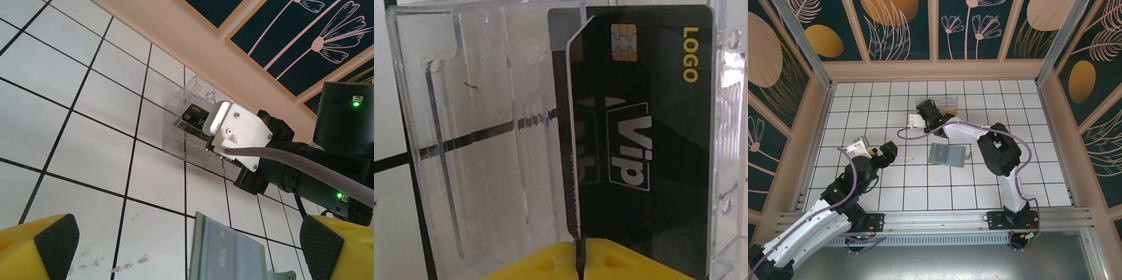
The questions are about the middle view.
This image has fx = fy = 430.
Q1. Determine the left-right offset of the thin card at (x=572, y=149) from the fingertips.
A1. My estimate is 0.002 metres left.

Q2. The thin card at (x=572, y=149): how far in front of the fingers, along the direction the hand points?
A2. Roughly 0.056 metres ahead of the tips.

